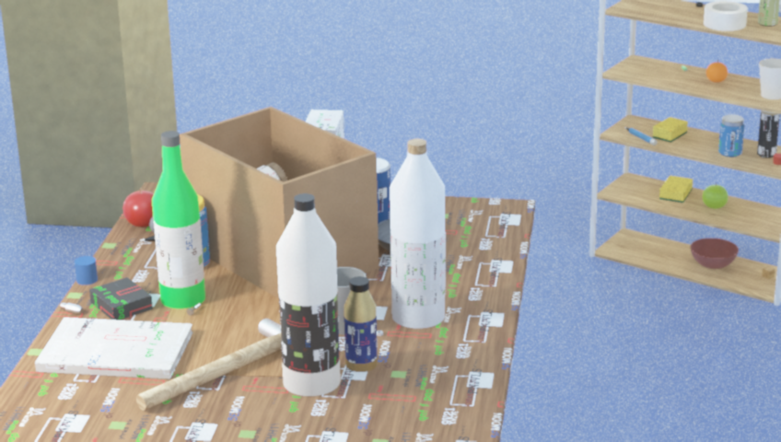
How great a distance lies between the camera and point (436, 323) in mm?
2641

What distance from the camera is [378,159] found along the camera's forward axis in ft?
9.72

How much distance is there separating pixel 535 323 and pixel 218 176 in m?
1.83

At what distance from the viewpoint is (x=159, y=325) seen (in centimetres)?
261.8

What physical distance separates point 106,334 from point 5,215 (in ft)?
8.72

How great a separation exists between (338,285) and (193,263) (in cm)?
24.6

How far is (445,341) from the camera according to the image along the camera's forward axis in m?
2.59

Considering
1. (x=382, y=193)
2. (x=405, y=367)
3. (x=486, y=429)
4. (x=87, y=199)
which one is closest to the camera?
(x=486, y=429)

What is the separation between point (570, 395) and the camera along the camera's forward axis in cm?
408.1

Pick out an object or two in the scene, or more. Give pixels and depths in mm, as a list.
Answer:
- cylinder (86, 270): 2778 mm
- box (121, 299): 2681 mm

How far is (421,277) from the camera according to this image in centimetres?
259.3

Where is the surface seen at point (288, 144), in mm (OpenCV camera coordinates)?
(-185, -140, 2921)

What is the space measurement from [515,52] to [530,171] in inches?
47.50

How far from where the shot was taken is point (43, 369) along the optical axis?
8.260 feet

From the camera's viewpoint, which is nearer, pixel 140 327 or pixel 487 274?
pixel 140 327

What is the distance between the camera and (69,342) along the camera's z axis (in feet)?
8.44

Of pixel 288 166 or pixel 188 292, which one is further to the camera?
pixel 288 166

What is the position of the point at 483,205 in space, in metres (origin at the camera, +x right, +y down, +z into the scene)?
(0.178, -0.029, 3.065)
